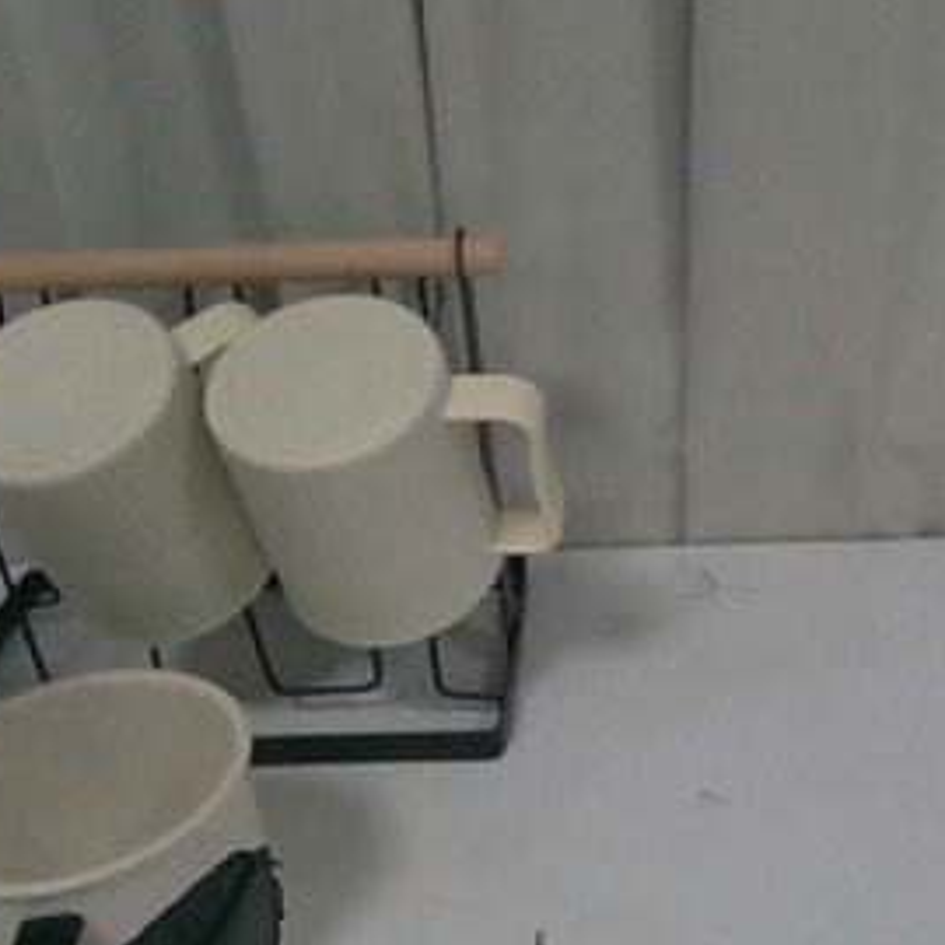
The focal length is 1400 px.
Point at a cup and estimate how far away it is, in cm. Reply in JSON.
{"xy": [344, 421], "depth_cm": 41.8}
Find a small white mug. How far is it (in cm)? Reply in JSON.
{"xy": [71, 425], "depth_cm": 41.8}
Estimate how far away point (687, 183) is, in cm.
52.8
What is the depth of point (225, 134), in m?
0.514
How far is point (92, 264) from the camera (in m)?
0.477
